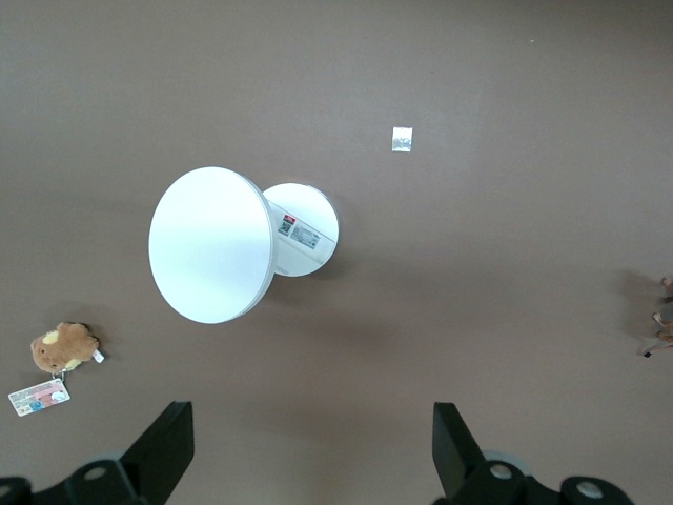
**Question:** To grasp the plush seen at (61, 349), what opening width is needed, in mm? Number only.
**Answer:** 58

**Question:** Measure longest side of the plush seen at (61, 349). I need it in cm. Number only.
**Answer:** 8.2

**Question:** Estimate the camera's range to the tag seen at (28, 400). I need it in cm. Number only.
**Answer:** 60.2

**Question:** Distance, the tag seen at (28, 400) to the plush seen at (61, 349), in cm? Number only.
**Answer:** 12.8

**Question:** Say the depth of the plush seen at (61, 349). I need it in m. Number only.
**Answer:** 0.554

